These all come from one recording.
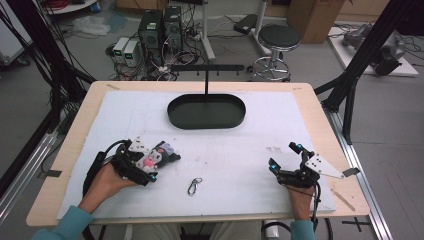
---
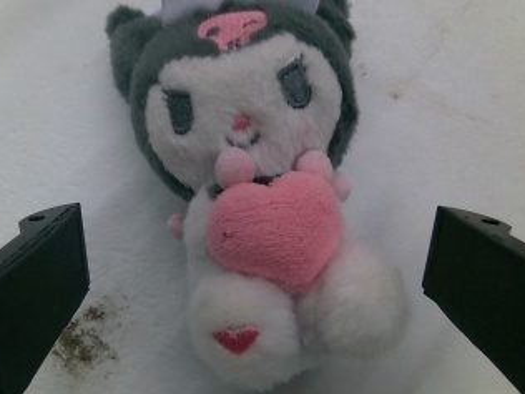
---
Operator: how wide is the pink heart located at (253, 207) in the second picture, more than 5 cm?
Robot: No.
